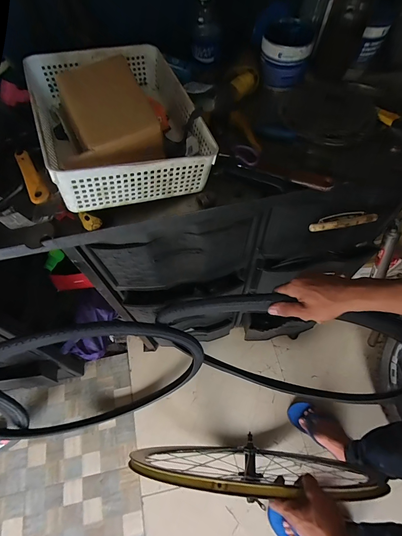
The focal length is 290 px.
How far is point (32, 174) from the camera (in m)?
0.483
